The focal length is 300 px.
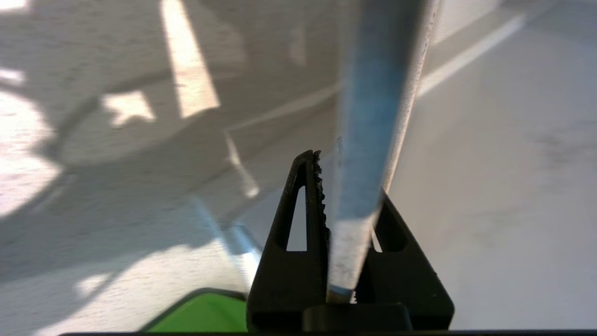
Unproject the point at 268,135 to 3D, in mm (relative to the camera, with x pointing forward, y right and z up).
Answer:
(248, -25, 27)

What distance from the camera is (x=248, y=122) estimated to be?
0.762 ft

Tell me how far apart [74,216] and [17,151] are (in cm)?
5.3

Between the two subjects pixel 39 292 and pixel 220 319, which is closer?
pixel 39 292

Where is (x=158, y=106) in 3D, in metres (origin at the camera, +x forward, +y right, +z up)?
(0.189, -0.089, 0.039)

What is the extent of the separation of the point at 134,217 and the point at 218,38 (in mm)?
139

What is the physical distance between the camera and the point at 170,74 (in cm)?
18.4

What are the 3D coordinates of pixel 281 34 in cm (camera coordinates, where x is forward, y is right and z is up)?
(21.4, -1.3, 9.6)

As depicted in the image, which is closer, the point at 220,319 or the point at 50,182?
the point at 50,182

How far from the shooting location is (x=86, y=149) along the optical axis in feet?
0.572

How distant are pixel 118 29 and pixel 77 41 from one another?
20mm

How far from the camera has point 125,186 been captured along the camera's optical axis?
202mm

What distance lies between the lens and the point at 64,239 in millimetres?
192

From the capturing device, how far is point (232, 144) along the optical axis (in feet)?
0.765

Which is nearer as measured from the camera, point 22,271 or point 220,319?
point 22,271

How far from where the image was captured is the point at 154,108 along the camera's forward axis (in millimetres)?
189

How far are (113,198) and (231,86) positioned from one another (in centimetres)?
11.0

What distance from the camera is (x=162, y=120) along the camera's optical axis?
7.68 inches

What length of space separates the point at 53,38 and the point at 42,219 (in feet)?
0.344

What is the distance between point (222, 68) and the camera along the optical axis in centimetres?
20.1
